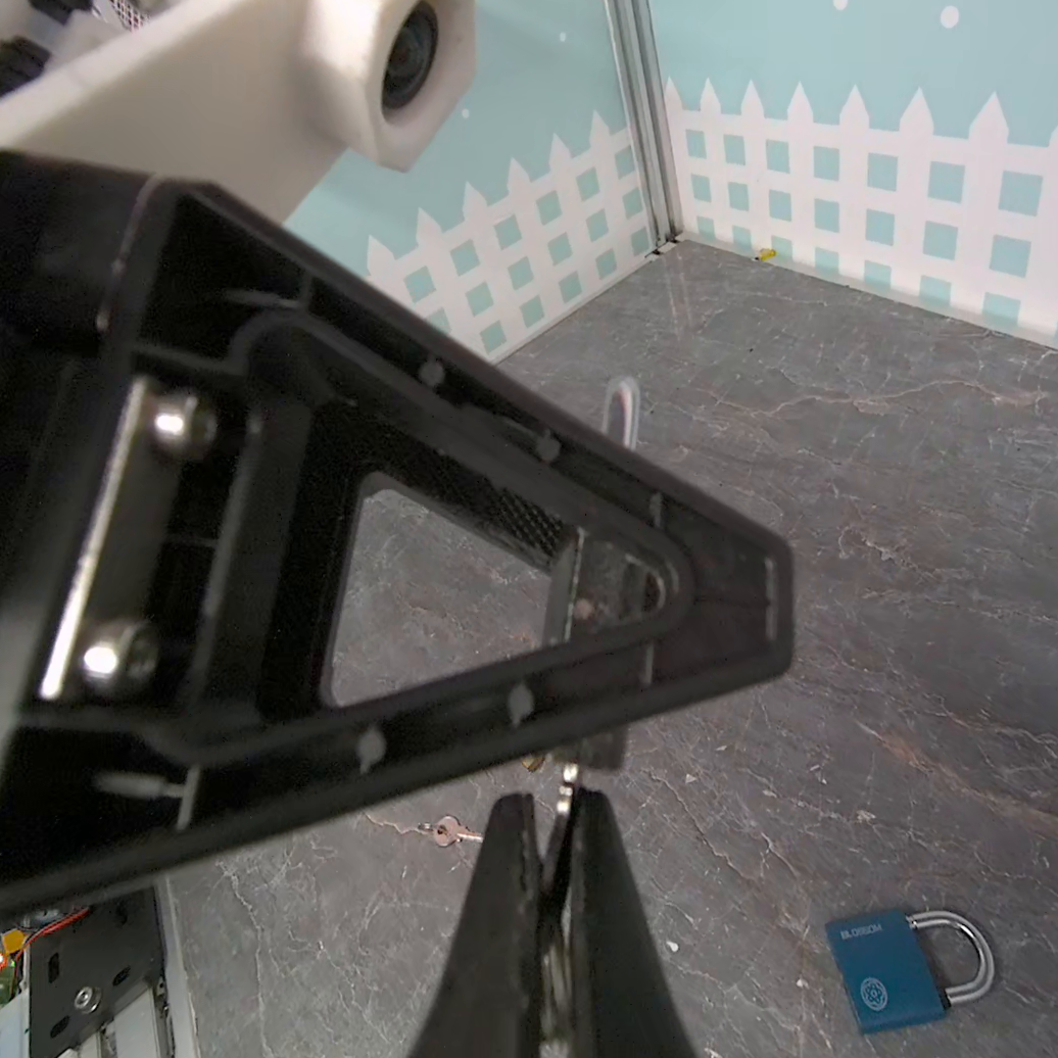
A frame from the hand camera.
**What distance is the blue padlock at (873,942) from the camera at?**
0.298 metres

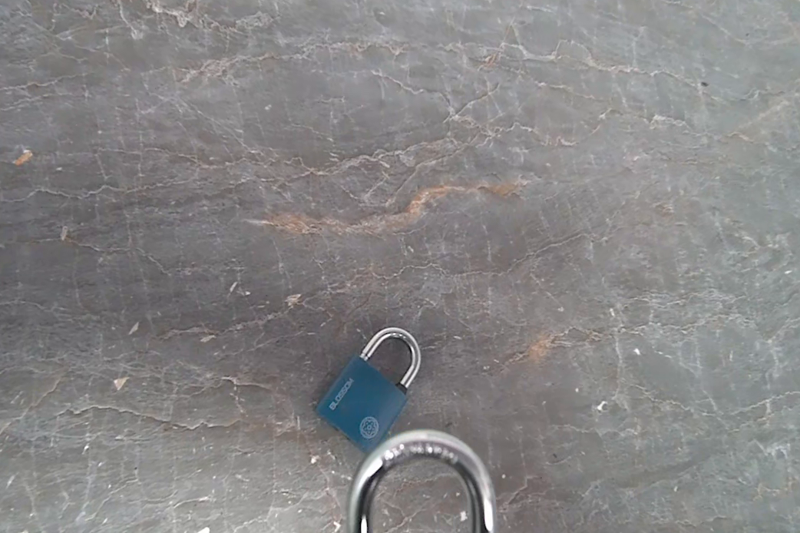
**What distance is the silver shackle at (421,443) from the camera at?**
0.087 metres

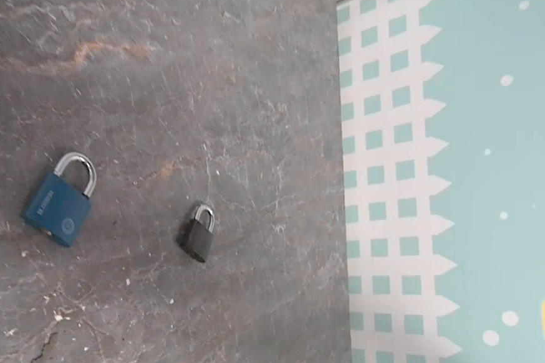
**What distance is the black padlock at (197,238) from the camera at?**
0.399 metres

